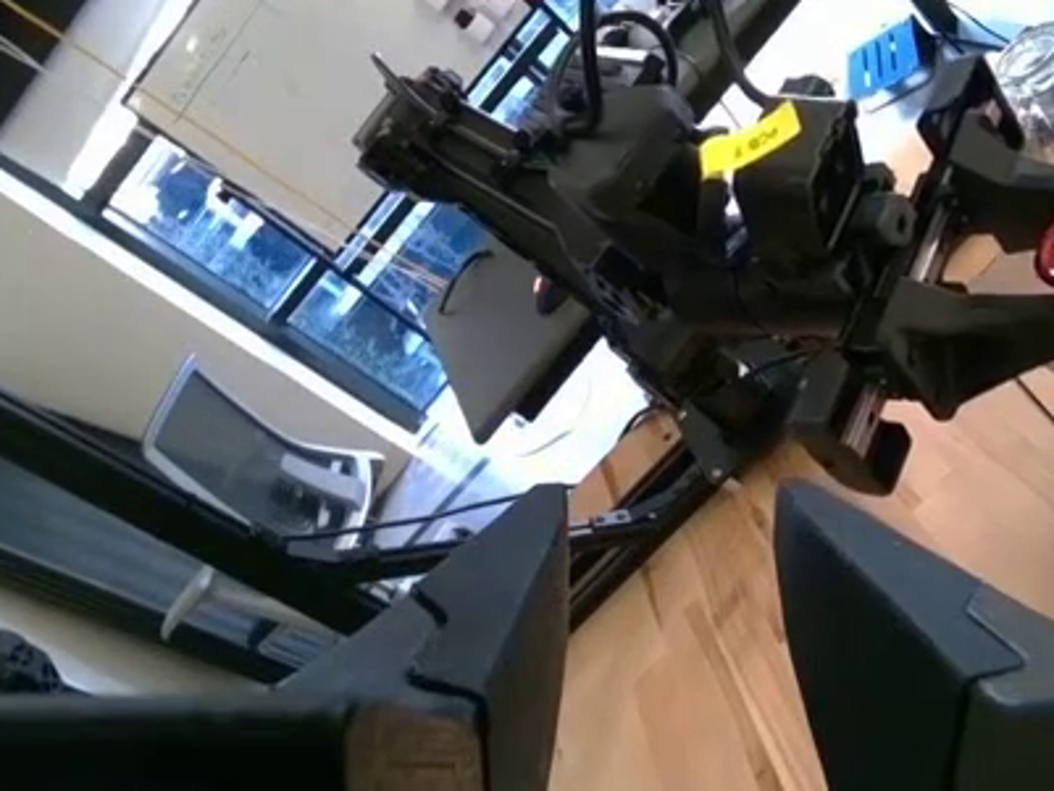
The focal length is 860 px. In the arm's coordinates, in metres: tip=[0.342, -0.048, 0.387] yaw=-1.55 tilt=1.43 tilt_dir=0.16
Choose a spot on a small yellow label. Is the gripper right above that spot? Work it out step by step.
Small yellow label: at (737, 148)
Spot straight below the gripper: below the image
Error right in the image ≈ 0.011 m
Error up in the image ≈ 0.245 m
Image right, in the arm's axes = (cos(yaw), sin(yaw)) = (cos(-1.55), sin(-1.55)) = (0.021, -1.000)
Image up, in the arm's axes = (-sin(yaw), cos(yaw)) = (1.000, 0.021)
Move = error right × image right + error up × image up = 0.011 × (0.021, -1.000) + 0.245 × (1.000, 0.021) = (0.245, -0.006) m
New position = tip + move = (0.342, -0.048) + (0.245, -0.006) = (0.587, -0.054) m
Length of the move = √(0.245² + (-0.006)²) = 0.245 m
Lined up (within 0.02 m)? 0.245 ≥ 0.02, so no
